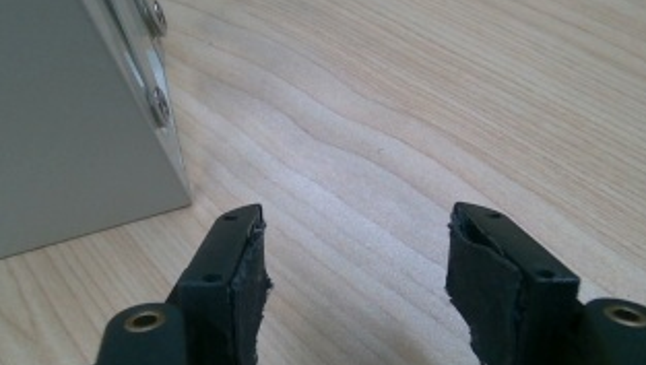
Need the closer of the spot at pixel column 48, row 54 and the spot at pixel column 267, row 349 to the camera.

the spot at pixel column 48, row 54

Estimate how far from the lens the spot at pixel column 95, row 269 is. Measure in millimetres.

approx. 138 mm

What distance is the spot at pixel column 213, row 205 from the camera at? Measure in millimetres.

approx. 150 mm

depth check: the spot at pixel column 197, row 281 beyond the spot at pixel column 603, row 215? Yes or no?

no

